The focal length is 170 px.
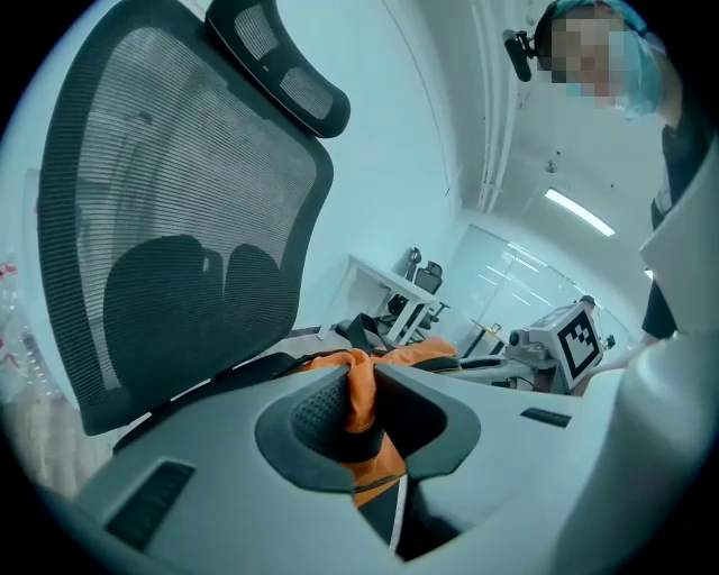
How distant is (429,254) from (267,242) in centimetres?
278.8

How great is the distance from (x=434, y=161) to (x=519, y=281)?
112.78 inches

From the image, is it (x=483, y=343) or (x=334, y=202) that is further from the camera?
(x=483, y=343)

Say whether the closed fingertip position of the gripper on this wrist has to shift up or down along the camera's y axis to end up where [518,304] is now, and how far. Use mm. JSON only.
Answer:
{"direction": "down", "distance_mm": 365}

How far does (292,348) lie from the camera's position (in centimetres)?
116.3

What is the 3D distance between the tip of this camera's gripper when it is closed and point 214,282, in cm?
26.1

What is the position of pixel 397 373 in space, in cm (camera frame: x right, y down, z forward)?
(1.9, 4.9, 8.5)

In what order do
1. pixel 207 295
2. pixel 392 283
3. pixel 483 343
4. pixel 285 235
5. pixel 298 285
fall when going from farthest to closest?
pixel 483 343 > pixel 392 283 > pixel 298 285 > pixel 285 235 > pixel 207 295

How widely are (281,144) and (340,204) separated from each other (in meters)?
0.736

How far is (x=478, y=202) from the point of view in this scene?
2.890 metres

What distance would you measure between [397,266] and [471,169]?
2.381 meters

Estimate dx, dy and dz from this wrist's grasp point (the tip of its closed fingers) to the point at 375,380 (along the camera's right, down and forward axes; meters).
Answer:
(0.001, 0.005, -0.016)

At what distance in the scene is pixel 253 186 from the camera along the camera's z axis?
0.808 feet

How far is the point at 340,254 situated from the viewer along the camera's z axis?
3.918 ft

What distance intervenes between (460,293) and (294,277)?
3526mm

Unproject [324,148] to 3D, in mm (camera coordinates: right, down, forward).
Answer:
(-96, -346, 364)

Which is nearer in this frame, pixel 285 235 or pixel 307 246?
pixel 285 235

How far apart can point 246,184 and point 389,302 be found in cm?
211.7

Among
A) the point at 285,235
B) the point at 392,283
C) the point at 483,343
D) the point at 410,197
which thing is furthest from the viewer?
the point at 483,343

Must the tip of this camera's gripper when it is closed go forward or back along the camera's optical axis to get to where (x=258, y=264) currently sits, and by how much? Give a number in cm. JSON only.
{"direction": "forward", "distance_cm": 18.1}

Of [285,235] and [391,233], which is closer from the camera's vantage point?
[285,235]

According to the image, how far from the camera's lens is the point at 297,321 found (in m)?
1.184

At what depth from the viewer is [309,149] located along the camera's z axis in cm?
33.4

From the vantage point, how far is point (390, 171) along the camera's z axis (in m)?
1.118

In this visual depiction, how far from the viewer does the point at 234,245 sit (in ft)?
0.776

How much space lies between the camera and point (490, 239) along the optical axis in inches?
114.51

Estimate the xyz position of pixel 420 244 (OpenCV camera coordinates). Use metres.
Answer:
(0.810, -0.536, 2.221)
